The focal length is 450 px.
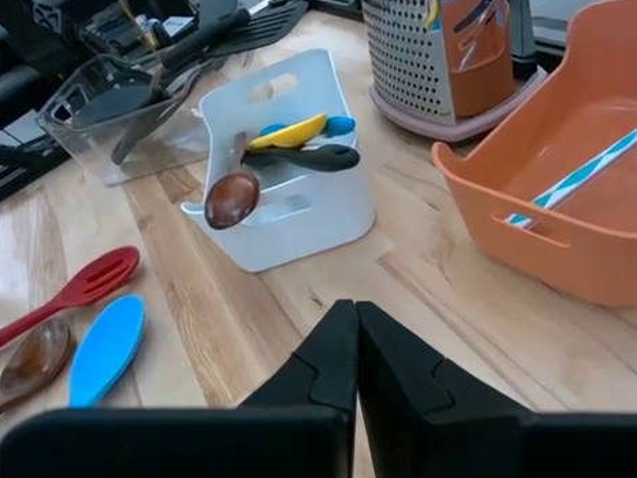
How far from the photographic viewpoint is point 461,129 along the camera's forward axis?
14.54 inches

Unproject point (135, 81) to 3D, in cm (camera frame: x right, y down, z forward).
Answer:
(-23.5, -20.2, 57.0)

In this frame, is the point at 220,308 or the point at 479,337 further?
the point at 220,308

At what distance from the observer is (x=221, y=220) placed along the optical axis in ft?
0.95

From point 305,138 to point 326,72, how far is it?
13.5cm

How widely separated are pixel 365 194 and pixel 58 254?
37.7cm

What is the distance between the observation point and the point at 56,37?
57.3 centimetres

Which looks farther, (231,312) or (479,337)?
(231,312)

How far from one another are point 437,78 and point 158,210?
31.9 cm

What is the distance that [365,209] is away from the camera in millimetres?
342

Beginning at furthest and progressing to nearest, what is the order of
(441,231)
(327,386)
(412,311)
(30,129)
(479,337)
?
(30,129), (441,231), (412,311), (479,337), (327,386)

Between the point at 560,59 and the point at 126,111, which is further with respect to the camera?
the point at 126,111

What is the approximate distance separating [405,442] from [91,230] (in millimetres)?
531

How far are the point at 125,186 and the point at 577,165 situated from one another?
0.49m

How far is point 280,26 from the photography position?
404 millimetres

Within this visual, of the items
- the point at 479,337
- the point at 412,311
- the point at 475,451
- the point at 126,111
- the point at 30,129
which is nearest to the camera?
the point at 475,451

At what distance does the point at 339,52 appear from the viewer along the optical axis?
0.60 m

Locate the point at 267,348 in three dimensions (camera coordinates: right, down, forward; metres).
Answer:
(-0.037, 0.078, 0.318)

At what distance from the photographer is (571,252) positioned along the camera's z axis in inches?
8.90

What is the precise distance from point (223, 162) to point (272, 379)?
1.243 ft

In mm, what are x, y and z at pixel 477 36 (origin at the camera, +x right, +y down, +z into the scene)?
(118, -151, 333)

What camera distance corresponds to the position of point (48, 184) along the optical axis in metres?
0.65

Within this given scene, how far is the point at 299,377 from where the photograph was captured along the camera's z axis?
67mm
